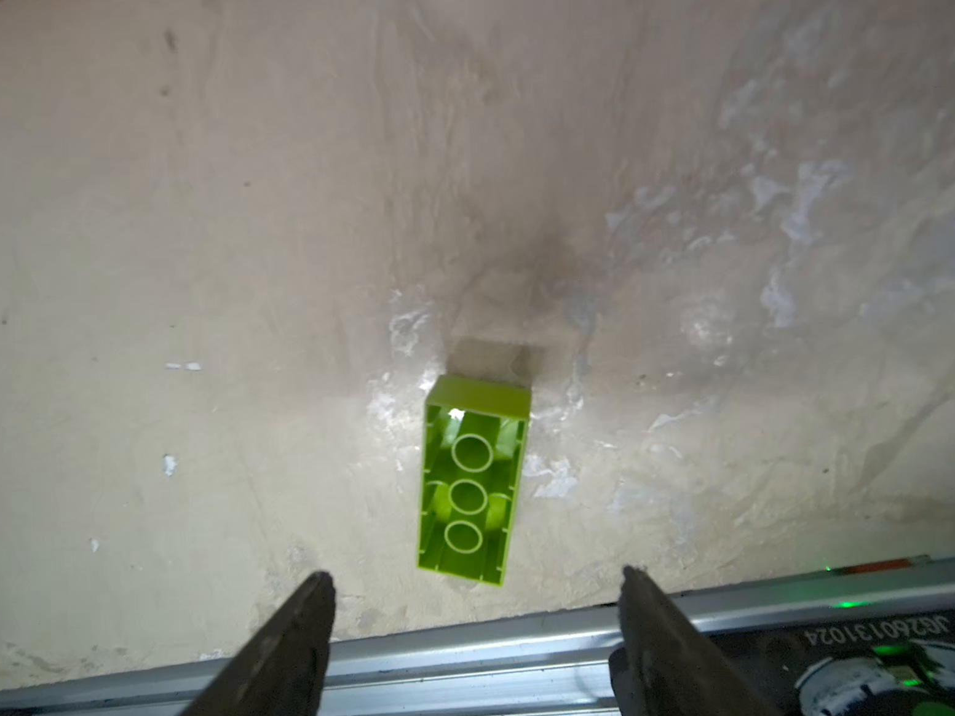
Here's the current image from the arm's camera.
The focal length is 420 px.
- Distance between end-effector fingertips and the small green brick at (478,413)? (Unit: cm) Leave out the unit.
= 4.7
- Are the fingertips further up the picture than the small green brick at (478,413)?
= no
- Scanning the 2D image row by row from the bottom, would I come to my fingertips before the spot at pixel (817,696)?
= no
